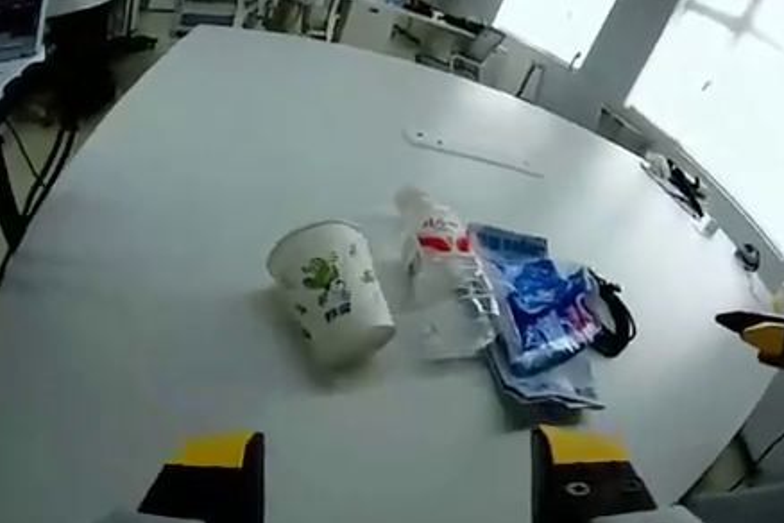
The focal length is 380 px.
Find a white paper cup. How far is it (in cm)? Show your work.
Pixel: (321, 264)
Edges: (303, 228), (367, 354)
Size in the image = √((367 − 303)² + (354 − 228)²) = 141 px
Real size ≈ 9.1 cm
Depth = focal length × real size / size in the image = 380 × 9.1 / 141 = 24.5 cm
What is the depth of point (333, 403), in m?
0.231
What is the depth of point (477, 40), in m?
2.878
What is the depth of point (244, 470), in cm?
8.3
